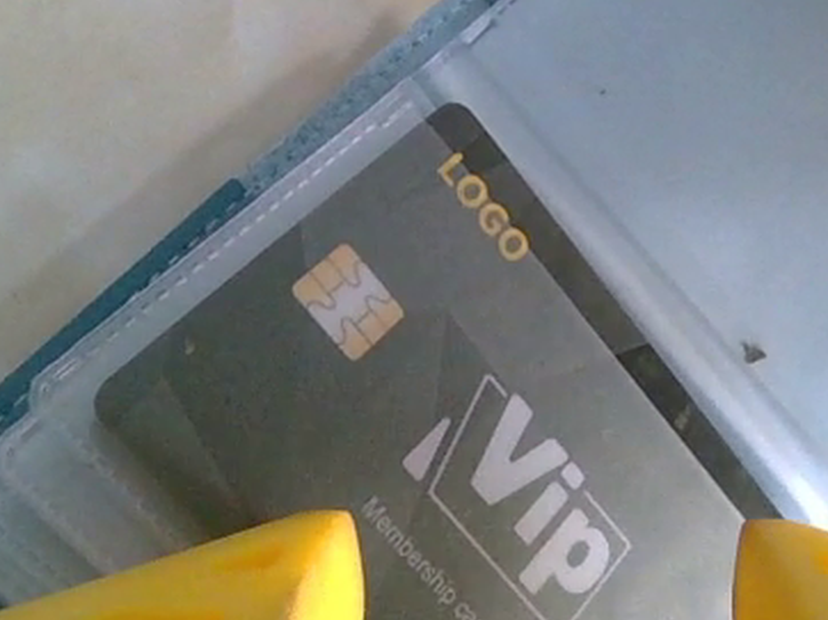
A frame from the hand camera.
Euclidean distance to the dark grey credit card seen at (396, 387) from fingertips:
25 mm
